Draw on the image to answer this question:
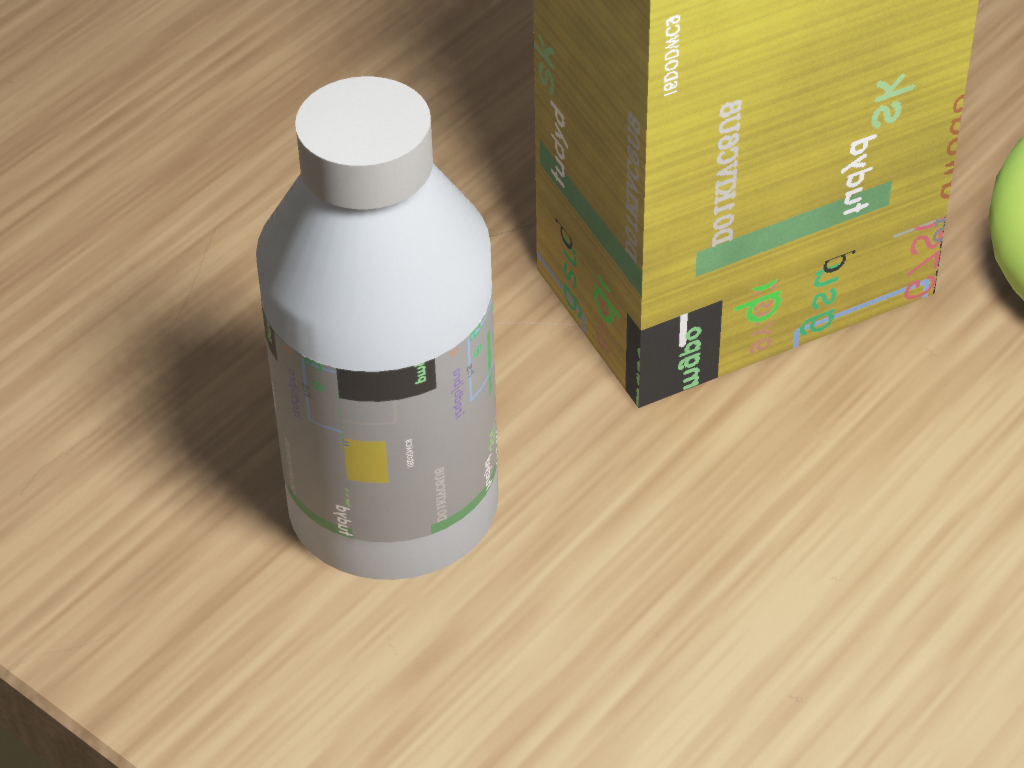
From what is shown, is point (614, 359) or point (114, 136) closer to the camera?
point (614, 359)

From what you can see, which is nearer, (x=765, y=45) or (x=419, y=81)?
(x=765, y=45)

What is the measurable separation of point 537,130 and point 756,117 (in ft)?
0.248

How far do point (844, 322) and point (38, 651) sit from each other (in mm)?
234

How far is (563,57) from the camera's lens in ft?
2.063

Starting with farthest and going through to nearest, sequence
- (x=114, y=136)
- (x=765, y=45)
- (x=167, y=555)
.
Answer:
(x=114, y=136) > (x=167, y=555) > (x=765, y=45)

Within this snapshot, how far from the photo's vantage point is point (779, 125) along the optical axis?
61.7 centimetres

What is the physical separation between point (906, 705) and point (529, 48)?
0.867 feet

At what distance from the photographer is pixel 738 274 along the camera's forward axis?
64.9 centimetres

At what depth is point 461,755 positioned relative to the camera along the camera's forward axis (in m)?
0.593

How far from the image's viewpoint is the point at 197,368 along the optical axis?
2.235 feet

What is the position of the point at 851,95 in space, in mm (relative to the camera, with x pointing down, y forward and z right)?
(-72, 622, 84)

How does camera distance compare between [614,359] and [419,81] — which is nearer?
[614,359]

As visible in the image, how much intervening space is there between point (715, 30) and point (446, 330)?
0.310 feet

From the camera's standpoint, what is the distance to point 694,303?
648 mm

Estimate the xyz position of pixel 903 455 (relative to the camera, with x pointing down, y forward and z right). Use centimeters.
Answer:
(1.9, 65.5, 10.3)

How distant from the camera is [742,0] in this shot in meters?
0.581

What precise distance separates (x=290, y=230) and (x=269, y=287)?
0.015m

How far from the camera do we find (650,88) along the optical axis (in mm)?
586

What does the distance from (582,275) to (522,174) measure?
7.1 cm

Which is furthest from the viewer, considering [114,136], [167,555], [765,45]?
[114,136]

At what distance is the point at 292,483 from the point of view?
0.623m

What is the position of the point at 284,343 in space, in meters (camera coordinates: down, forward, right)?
(-0.009, 0.581, -0.053)
